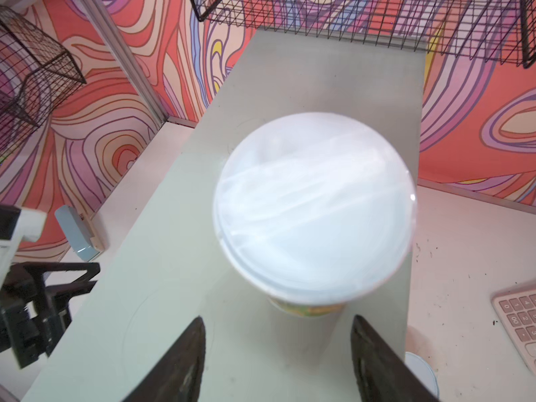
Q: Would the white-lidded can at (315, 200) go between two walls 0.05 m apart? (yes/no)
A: no
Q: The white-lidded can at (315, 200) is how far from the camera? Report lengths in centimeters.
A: 8.2
